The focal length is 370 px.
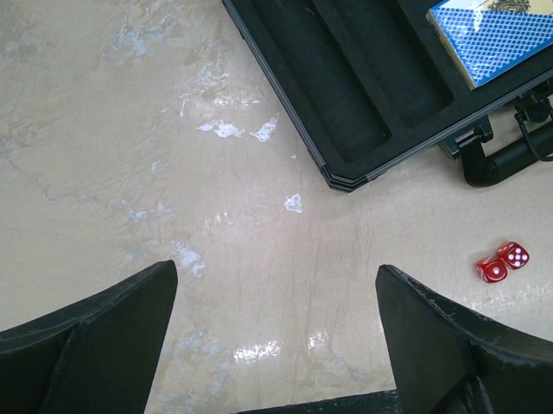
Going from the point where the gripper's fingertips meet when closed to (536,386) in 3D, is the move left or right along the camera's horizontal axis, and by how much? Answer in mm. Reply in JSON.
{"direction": "right", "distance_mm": 37}

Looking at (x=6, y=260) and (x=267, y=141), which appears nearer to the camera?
(x=267, y=141)

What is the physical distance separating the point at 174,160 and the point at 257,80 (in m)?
0.106

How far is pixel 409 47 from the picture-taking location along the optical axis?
11.15 inches

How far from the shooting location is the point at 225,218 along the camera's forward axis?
0.343 meters

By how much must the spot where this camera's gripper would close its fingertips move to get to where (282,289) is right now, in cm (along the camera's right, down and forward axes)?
(0.6, 4.9, 18.9)

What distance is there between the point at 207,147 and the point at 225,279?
0.121 m

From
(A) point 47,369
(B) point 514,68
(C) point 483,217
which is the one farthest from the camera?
(C) point 483,217

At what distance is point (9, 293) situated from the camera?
0.373 m

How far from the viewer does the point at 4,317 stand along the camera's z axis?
1.228 ft

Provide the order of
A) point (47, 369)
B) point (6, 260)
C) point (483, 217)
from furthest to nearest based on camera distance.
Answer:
point (6, 260) > point (483, 217) > point (47, 369)

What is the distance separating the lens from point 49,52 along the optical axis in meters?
0.363

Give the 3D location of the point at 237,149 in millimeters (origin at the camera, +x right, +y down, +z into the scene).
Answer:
(-35, -52, 340)

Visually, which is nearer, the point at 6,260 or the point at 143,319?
the point at 143,319

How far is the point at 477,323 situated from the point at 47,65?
0.419 meters

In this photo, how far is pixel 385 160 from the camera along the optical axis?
27.2 cm

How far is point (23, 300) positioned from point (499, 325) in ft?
1.374

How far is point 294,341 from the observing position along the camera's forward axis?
13.25 inches

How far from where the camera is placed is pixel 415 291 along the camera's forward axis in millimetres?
105

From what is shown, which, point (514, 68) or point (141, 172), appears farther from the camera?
point (141, 172)

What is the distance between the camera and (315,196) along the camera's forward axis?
33.2 centimetres

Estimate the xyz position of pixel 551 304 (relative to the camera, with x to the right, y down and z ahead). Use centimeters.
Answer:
(23.7, 8.4, 30.6)

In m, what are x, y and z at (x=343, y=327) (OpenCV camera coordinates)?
(0.060, 0.108, 0.331)

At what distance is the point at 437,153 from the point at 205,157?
0.678 feet

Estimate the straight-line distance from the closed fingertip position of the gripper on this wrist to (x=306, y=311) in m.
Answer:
0.201

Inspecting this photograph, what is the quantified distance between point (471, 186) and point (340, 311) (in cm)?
15.9

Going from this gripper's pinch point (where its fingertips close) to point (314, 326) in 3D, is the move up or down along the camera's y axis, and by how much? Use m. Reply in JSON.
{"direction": "down", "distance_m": 0.083}
